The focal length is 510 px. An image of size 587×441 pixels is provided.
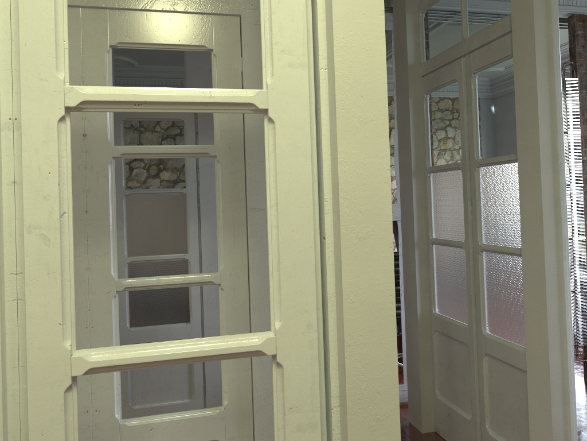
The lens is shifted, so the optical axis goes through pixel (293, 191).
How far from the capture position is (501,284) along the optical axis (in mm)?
2461

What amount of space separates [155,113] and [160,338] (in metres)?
1.39

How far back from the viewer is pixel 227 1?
175 cm

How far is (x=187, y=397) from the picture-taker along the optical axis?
3.17m

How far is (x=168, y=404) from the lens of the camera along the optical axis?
3129 mm

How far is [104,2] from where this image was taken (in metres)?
1.65

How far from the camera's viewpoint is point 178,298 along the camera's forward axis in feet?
10.4

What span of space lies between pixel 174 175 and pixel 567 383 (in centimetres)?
234

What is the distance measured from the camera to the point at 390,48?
4.64 metres

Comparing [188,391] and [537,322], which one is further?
[188,391]

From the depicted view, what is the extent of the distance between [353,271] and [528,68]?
1.62 meters

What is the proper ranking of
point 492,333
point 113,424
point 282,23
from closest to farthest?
point 282,23 < point 113,424 < point 492,333

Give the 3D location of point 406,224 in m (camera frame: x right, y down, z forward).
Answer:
(0.72, 0.21, 3.21)

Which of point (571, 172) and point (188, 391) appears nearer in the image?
point (188, 391)

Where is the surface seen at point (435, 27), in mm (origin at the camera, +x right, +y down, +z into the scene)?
(837, -963, 2982)

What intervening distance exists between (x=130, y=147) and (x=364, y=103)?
102 cm

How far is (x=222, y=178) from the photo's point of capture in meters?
1.74

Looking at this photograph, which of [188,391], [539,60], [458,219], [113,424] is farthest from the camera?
[188,391]

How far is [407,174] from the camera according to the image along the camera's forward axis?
3.19 meters

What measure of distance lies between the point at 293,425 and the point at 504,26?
212cm

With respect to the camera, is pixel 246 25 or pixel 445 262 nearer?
pixel 246 25

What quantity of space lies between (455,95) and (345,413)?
227 cm

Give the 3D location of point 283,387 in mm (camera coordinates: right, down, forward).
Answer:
(-18, 348, 903)
